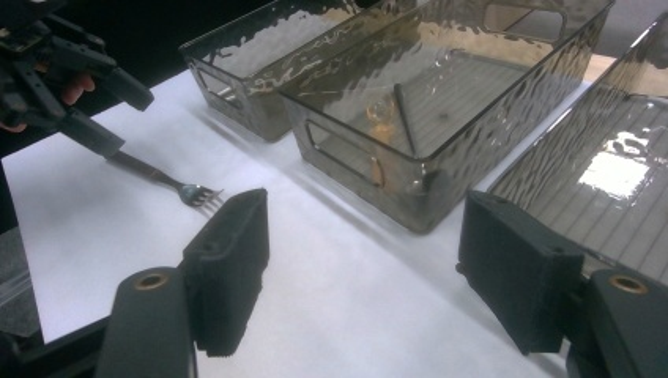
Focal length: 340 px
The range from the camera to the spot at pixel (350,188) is twenty-nine centimetres.
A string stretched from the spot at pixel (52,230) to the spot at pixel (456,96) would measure forty-two centimetres.
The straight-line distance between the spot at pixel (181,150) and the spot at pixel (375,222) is twenty-four centimetres.
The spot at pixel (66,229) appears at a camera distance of thirty-three centimetres.
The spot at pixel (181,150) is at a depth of thirty-eight centimetres.
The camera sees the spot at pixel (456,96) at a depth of thirty-six centimetres.
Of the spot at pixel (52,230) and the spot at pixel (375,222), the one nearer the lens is the spot at pixel (375,222).
